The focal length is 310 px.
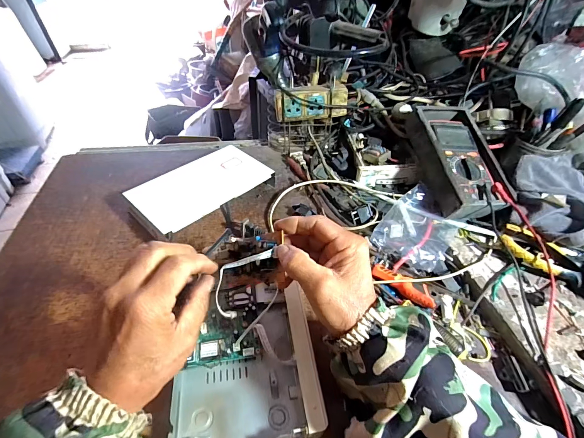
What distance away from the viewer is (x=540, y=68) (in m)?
0.54

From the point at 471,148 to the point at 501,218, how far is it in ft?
0.44

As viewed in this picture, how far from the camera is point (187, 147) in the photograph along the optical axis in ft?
2.30

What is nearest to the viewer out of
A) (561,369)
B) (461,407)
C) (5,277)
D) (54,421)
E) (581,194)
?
(54,421)

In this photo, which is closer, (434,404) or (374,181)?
(434,404)

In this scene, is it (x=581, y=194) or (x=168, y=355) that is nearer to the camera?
(x=168, y=355)

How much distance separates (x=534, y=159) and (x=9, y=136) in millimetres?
2652

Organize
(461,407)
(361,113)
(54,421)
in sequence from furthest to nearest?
(361,113)
(461,407)
(54,421)

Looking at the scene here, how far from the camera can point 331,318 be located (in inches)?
10.43

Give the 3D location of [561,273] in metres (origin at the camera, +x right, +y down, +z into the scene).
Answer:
(0.362, 0.074, 0.416)

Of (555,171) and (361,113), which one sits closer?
(555,171)

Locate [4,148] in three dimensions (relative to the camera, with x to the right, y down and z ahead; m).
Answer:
(-1.732, -0.423, 1.860)

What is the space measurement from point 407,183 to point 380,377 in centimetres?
44.4

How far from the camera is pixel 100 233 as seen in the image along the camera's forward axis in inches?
19.05

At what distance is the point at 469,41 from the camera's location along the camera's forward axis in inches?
30.23

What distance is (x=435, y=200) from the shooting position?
0.52 metres

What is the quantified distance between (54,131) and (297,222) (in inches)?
106.94

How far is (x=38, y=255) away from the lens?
1.467ft

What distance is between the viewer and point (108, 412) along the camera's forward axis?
22.5cm

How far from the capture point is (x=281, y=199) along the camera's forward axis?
0.55m

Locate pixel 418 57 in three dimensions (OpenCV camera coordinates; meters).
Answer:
(0.325, -0.414, 0.789)

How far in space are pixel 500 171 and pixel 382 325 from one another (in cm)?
39.6

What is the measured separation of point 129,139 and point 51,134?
1.650 ft
